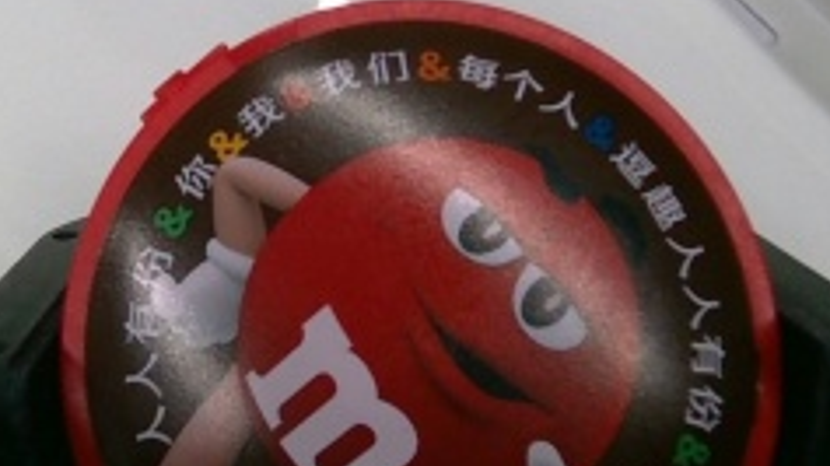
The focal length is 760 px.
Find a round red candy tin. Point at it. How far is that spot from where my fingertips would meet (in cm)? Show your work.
Where the fingertips would meet: pixel (384, 261), depth ≈ 11.2 cm
Round red candy tin: pixel (422, 334), depth ≈ 5.8 cm
Forward = object depth - fingertip depth = 5.8 - 11.2 = -5.4 cm
Right of the fingertips ≈ -0.1 cm
Down from the fingertips ≈ 0.2 cm
Total distance = √(forward² + right² + down²) = √((-5.4)² + (-0.1)² + 0.2²) = 5.4 cm
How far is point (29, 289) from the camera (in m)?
0.073
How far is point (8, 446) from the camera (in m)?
0.061
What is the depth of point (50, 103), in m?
0.147
